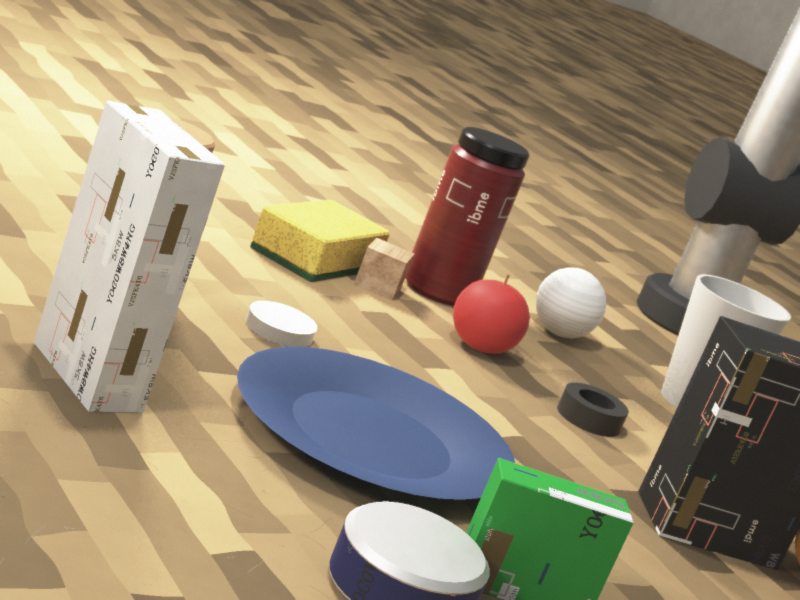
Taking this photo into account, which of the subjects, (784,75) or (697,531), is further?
(784,75)

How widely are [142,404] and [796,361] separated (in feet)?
1.429

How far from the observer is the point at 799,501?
3.235 ft

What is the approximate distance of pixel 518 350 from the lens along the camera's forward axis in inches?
49.10

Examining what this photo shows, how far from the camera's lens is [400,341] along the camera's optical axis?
116.2 cm

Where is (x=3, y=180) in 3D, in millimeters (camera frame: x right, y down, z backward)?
(-330, -99, -1179)

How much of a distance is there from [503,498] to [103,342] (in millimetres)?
255

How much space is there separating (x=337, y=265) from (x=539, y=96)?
1.446 metres

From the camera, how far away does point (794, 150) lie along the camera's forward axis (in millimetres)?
1423

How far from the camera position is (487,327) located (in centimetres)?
117.7

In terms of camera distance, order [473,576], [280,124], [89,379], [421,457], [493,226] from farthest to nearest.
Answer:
1. [280,124]
2. [493,226]
3. [421,457]
4. [89,379]
5. [473,576]

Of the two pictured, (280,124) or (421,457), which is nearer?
(421,457)

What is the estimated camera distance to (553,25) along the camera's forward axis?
12.569 feet

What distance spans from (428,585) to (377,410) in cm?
27.3

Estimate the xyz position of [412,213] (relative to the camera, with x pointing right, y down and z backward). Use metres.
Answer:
(0.014, -0.094, -1.542)

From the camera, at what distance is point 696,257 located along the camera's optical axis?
4.835ft

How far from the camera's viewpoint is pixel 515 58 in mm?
2966
